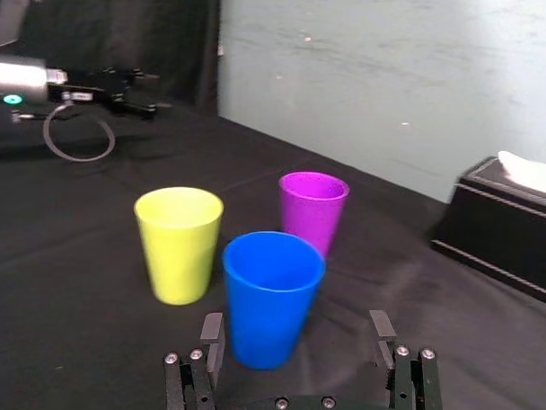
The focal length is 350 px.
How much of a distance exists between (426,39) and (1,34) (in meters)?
0.717

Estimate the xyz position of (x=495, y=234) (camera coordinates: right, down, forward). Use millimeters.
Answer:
(231, 30, 363)

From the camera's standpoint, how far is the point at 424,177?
31.61 inches

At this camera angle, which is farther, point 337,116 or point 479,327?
point 337,116

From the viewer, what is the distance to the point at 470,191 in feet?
1.212

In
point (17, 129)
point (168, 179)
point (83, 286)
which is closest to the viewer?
point (83, 286)

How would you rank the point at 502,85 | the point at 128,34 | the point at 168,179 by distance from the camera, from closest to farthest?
the point at 168,179 → the point at 502,85 → the point at 128,34

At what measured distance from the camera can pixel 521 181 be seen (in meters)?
0.375

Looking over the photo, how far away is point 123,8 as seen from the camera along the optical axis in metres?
0.836

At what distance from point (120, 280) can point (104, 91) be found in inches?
10.90

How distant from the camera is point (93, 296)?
28.5 centimetres

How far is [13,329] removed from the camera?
0.811 feet

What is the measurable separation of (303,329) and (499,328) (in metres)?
0.178

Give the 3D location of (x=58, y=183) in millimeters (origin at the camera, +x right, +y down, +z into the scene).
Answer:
(-271, -27, 446)

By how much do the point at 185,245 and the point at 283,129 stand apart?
0.846 m

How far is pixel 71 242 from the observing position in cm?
34.4

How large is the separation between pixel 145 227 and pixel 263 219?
197 millimetres

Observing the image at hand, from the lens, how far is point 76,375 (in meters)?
0.222

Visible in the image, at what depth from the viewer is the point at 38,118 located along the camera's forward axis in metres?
0.477

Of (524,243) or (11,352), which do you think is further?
(524,243)

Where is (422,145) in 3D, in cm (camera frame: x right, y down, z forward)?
(33.3, -13.3, 78.8)

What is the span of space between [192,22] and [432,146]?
2.314 ft
